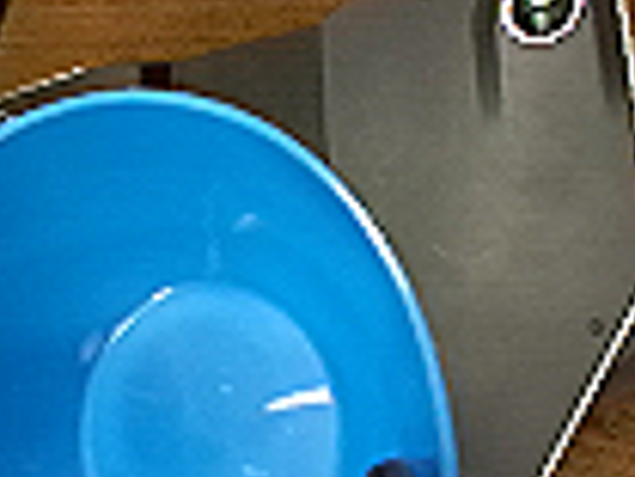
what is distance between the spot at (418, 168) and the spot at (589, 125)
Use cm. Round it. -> Approximately 12 centimetres.
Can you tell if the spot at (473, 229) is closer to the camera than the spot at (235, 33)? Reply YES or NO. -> YES
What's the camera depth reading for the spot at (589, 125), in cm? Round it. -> I'd estimate 39 centimetres.
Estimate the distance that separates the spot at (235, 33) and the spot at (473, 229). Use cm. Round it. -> Looks like 44 centimetres.
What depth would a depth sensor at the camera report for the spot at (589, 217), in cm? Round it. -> Roughly 38 centimetres.
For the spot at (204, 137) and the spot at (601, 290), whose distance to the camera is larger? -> the spot at (601, 290)
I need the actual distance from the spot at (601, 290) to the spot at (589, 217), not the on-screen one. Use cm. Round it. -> Straight line: 5 centimetres.
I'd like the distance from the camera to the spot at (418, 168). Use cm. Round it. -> Depth: 42 centimetres.
